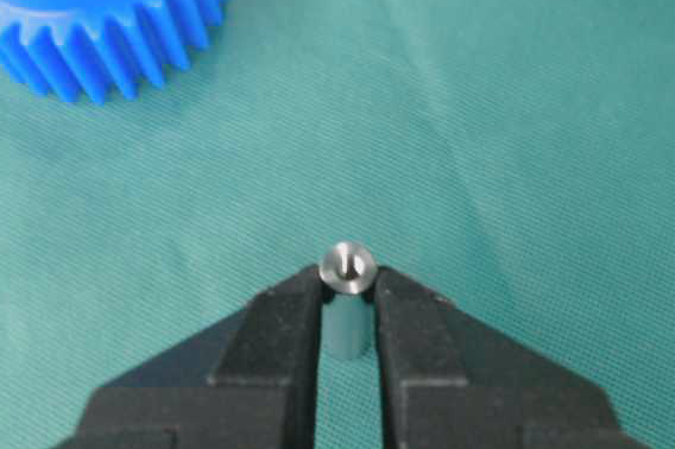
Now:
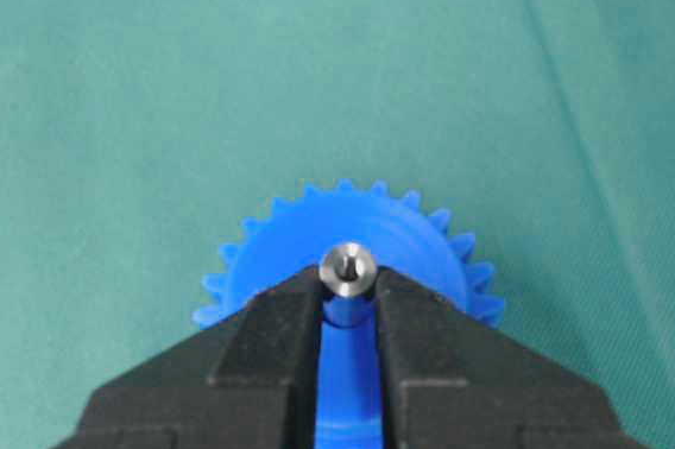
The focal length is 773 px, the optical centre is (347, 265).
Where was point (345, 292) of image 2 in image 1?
moved
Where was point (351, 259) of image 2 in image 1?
moved
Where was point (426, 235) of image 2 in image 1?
out of view
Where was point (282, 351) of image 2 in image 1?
on the gripper
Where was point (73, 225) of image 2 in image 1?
out of view
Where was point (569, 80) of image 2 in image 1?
out of view
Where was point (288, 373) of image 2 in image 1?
on the gripper
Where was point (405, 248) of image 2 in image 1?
out of view
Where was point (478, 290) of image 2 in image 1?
out of view
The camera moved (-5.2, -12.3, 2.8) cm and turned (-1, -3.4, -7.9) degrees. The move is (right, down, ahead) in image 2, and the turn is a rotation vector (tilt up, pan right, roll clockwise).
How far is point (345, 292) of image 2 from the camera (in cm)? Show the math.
Match in image 1: it moved, so can't triangulate
Depth by eye ≈ 14.2 cm
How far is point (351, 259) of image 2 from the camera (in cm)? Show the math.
Match in image 1: it moved, so can't triangulate
Depth by eye ≈ 14.5 cm
